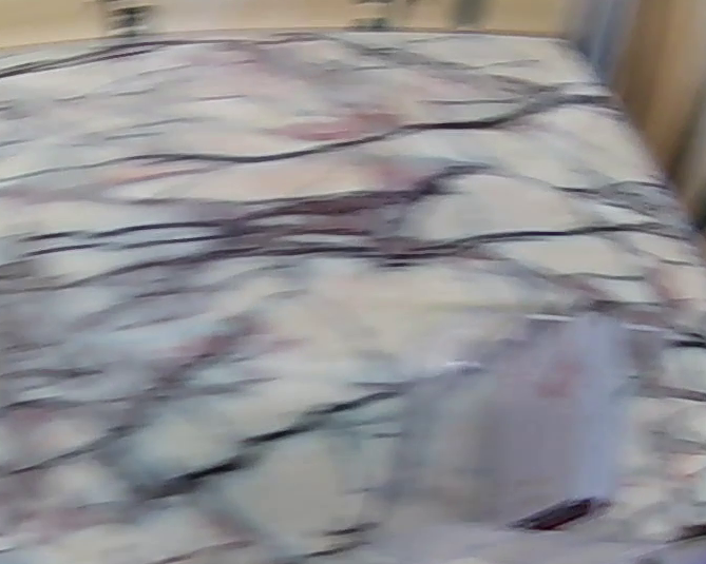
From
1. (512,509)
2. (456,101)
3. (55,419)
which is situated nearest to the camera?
(512,509)

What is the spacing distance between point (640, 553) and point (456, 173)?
253mm

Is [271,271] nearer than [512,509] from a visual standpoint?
No

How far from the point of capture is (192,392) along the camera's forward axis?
0.319 meters

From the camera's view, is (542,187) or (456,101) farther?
(456,101)

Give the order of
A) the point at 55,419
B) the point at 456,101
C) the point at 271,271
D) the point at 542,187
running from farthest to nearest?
1. the point at 456,101
2. the point at 542,187
3. the point at 271,271
4. the point at 55,419

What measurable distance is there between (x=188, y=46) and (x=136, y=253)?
0.203m

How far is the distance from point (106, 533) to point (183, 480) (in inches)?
1.61

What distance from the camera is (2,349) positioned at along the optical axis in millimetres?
315

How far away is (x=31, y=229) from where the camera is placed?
36.6cm

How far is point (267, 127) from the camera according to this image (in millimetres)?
443

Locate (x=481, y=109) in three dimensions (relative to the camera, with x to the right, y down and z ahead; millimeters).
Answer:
(96, -120, 488)

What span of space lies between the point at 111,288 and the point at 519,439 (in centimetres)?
21.4

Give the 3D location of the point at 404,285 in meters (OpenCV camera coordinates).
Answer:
(0.028, 0.002, 0.377)

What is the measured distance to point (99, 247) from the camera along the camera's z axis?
1.197 ft

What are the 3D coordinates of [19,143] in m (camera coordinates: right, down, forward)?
(-0.208, -0.089, 0.408)

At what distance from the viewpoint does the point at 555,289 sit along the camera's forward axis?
391mm

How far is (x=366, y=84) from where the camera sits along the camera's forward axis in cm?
48.7

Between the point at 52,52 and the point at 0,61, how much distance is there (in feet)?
0.132

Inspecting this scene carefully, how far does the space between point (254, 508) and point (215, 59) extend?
0.328 m

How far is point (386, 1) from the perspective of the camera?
0.549 metres

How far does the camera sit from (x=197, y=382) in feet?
1.060

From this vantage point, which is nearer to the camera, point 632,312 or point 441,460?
point 441,460
